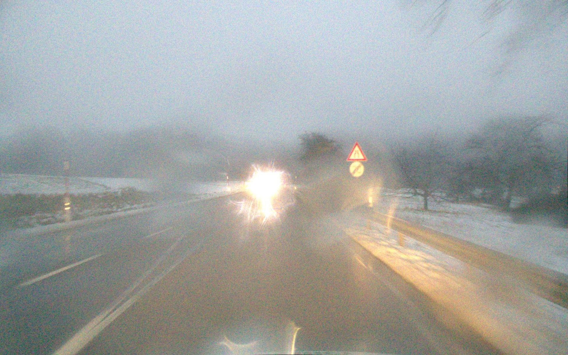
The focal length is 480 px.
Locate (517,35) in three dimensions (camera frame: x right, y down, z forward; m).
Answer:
(2.92, -1.69, 6.09)

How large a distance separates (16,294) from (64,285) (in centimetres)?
64

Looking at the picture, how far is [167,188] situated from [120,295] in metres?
40.9

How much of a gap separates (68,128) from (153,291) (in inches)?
525

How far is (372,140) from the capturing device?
18.6 meters

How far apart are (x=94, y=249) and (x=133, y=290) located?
4.22 metres

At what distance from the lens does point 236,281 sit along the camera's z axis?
7160 millimetres

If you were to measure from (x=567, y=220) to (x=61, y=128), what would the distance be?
25.8 metres

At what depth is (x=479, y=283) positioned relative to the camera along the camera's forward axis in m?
6.57

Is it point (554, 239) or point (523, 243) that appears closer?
point (523, 243)

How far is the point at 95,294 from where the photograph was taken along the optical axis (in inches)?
252

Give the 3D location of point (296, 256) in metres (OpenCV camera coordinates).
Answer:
(0.15, 1.53, 9.39)

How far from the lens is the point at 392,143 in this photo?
60.5ft

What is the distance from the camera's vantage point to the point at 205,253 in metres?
9.72

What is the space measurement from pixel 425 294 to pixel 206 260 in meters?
4.22

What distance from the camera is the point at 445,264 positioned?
8.15 metres

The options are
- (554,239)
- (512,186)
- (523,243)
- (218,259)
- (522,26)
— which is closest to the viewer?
(522,26)

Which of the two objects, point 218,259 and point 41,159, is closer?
point 218,259

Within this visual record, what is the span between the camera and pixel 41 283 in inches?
281

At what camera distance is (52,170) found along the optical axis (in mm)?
17808

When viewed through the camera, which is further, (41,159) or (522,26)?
(41,159)

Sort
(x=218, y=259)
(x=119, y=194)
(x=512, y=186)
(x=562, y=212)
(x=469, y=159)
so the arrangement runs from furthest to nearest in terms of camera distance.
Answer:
(x=512, y=186) → (x=469, y=159) → (x=119, y=194) → (x=562, y=212) → (x=218, y=259)

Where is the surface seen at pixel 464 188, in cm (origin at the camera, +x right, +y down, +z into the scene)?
(1563, 119, 4256)
